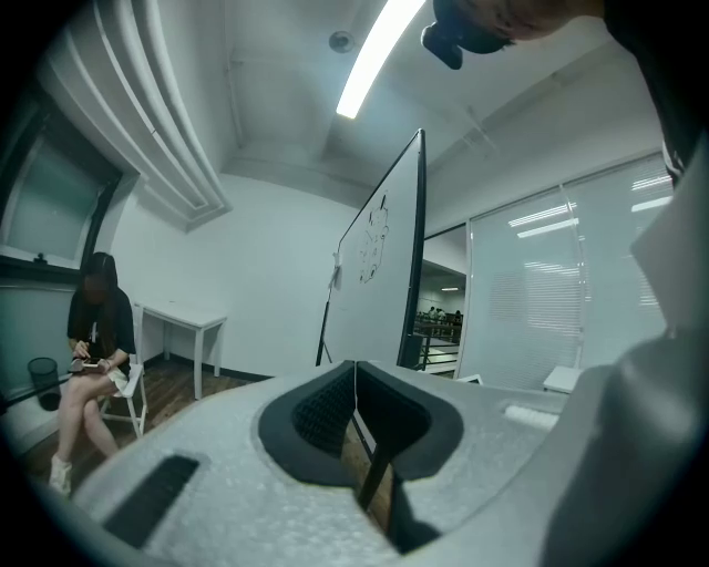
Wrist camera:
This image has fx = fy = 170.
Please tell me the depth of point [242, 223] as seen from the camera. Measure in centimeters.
180.7
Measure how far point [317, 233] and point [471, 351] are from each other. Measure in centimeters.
228.9
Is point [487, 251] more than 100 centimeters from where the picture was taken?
yep
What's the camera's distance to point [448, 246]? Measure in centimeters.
295.7
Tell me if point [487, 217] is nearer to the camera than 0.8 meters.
nope
